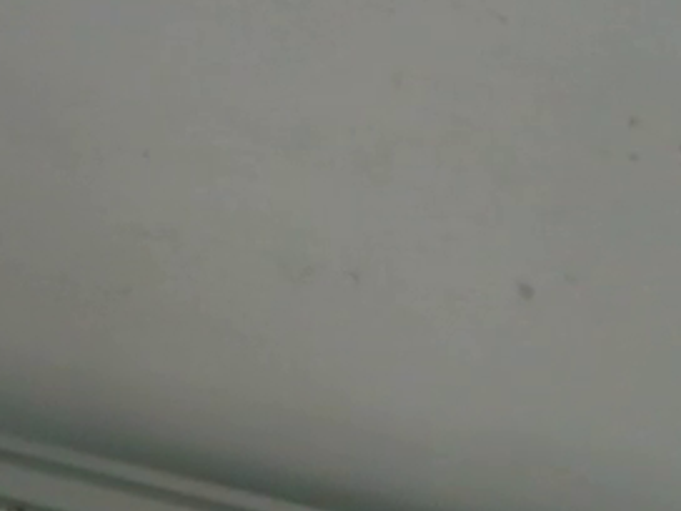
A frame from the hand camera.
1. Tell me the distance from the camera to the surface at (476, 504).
~48.2 centimeters.
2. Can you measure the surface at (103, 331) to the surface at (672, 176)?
~29.5 centimeters.
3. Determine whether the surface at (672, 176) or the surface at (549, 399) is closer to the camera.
The surface at (672, 176).
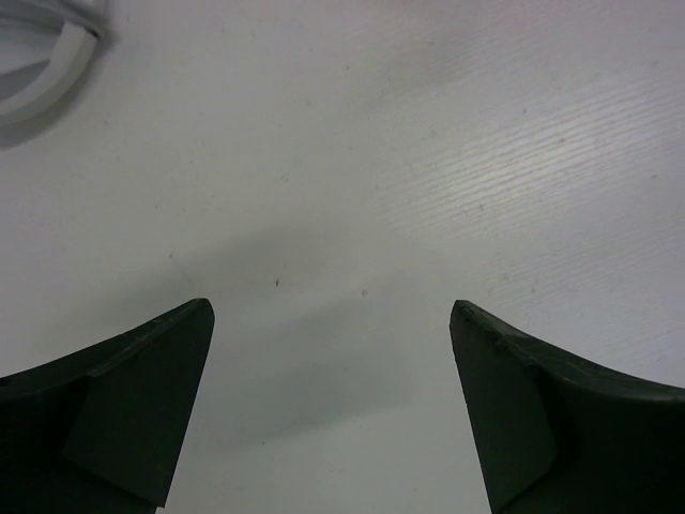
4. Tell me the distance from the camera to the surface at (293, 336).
~26.3 centimeters.
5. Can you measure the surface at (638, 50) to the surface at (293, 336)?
~25.8 centimeters.
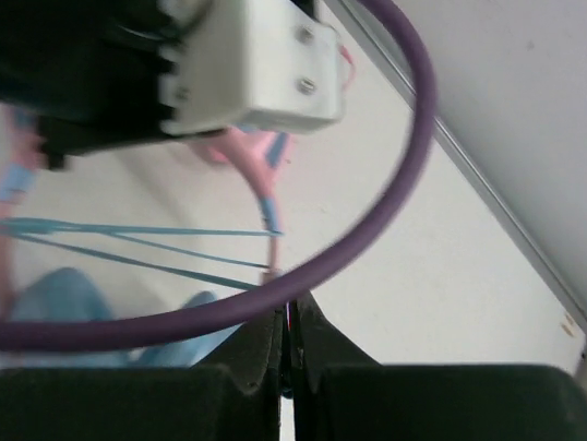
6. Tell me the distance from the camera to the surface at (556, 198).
~63.3 centimeters.
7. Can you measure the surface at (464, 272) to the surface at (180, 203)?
~38.8 centimeters.
